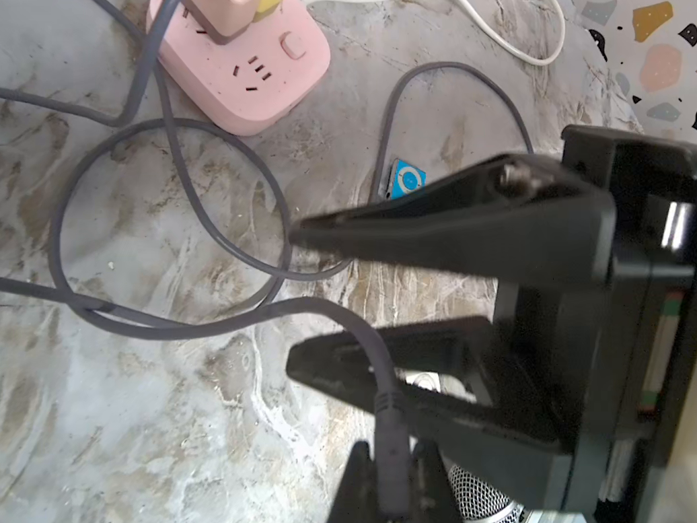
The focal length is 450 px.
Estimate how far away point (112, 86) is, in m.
0.271
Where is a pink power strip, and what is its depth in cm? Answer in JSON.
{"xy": [245, 80], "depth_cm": 28.6}
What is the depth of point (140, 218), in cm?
26.2
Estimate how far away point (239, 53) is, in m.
0.287
